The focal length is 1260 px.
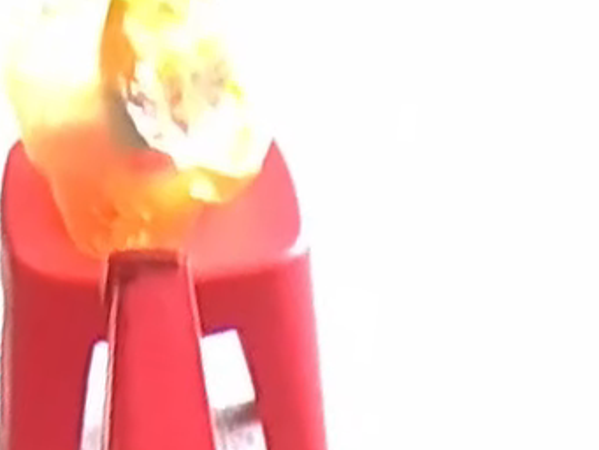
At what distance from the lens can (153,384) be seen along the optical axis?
605 mm

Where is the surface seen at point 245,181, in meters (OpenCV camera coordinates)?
(-0.048, -0.038, 1.105)

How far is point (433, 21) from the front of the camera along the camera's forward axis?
246.6 centimetres

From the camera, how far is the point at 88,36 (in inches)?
41.88

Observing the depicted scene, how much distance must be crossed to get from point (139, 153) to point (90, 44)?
4.01 inches

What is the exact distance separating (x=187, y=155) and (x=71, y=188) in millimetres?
104

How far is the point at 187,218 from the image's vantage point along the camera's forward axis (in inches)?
42.20

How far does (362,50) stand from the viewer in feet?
8.046

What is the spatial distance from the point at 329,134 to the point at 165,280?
5.505 feet

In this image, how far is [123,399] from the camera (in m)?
0.604

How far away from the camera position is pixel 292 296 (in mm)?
1157

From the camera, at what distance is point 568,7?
8.109 ft

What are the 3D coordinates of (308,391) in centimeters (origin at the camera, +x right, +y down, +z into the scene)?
(0.8, 15.9, 121.1)

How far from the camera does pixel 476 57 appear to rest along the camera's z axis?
2.453m

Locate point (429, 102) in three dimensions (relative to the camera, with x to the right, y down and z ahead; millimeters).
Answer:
(241, -228, 2407)

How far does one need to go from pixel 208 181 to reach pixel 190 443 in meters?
0.511
